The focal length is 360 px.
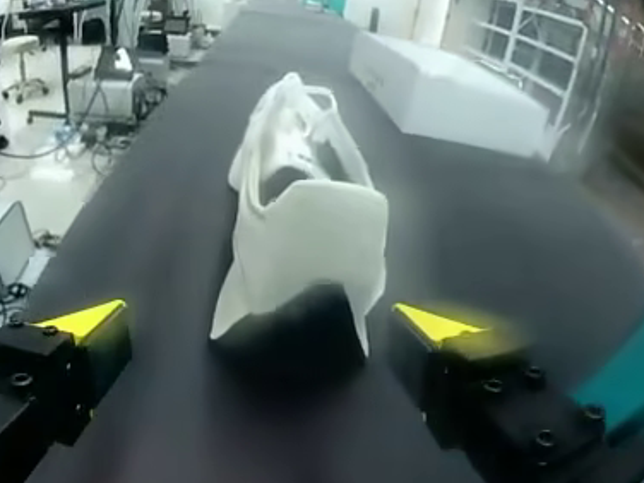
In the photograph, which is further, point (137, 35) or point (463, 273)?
point (137, 35)

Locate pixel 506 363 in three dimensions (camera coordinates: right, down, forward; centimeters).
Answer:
(4.4, 3.0, 7.4)

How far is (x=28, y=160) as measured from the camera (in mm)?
1398

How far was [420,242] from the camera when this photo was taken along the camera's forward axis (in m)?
0.321

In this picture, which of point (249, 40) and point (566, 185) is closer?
point (566, 185)

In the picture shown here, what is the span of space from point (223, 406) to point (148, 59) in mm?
2541

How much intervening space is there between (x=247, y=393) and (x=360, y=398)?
0.063m

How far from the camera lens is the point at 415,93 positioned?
0.490m

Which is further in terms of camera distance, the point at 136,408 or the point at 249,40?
the point at 249,40

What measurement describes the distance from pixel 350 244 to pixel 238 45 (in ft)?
2.869

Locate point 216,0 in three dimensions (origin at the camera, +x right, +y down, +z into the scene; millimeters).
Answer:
(-1161, -2782, 3401)

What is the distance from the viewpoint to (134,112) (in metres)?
1.710

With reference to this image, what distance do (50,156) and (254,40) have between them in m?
1.362

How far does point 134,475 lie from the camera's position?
5.09 inches

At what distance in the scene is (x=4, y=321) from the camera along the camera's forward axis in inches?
26.70

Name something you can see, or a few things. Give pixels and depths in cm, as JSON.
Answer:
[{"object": "shoe", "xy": [300, 220], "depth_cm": 14.3}]

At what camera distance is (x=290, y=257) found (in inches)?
5.97

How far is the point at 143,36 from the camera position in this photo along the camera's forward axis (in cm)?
209.5
